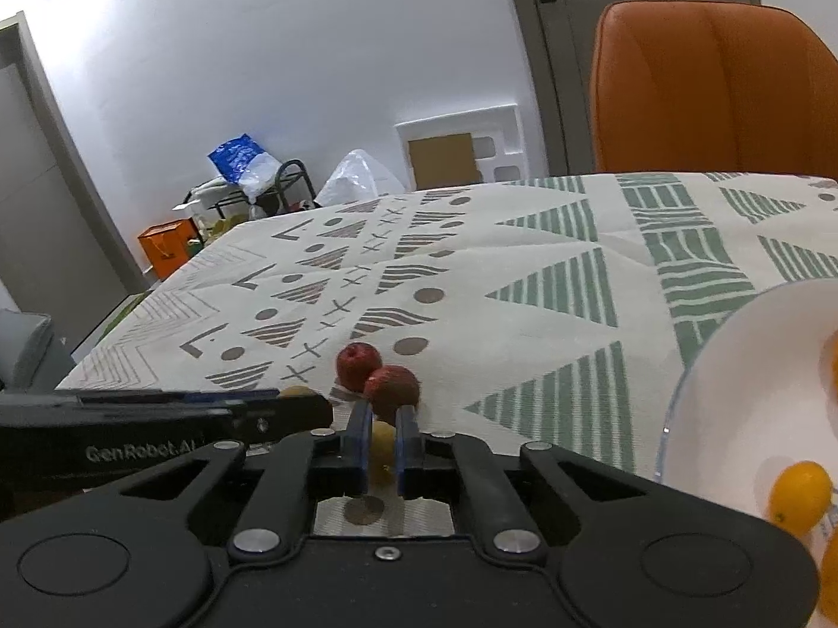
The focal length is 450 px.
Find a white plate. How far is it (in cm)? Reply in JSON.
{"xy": [753, 409], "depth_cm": 12.4}
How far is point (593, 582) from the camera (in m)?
0.044
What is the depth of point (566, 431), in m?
0.168
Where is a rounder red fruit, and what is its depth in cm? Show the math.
Pixel: (356, 360)
Opposite edges: (341, 383), (371, 346)
Size in pixels = sqrt((371 - 341)^2 + (383 - 346)^2) = 48 px
True size: about 2.5 cm
Depth = focal length * true size / size in pixels = 450 * 2.5 / 48 = 23.4 cm
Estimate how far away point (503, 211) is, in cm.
33.8
